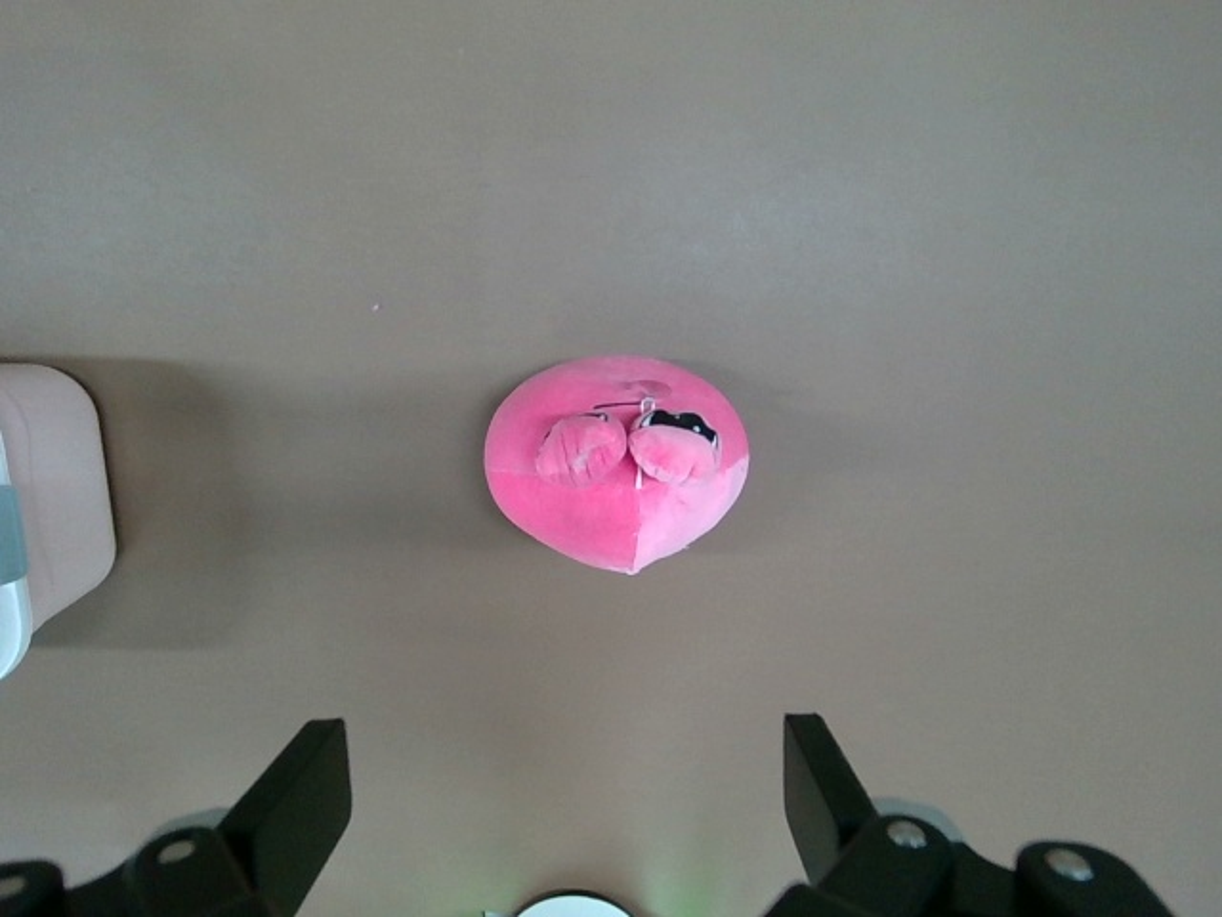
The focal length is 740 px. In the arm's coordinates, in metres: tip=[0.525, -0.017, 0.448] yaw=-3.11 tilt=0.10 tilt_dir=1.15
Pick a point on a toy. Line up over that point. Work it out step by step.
Toy: pixel (613, 453)
Where the gripper would land: (612, 467)
Offset right in the picture ≈ 0.000 m
Offset up in the picture ≈ 0.009 m
Picture right, in the arm's axes = (cos(yaw), sin(yaw)) = (cos(-3.11), sin(-3.11)) = (-1.000, -0.032)
Picture up, in the arm's axes = (-sin(yaw), cos(yaw)) = (0.032, -1.000)
Move = offset right × picture right + offset up × picture up = 0.000 × (-1.000, -0.032) + 0.009 × (0.032, -1.000) = (0.000, -0.009) m
New position = tip + move = (0.525, -0.017) + (0.000, -0.009) = (0.525, -0.026) m
Length of the move = √(0.000² + (-0.009)²) = 0.009 m
Lined up before moving (within 0.02 m)? 0.009 < 0.02, so yes
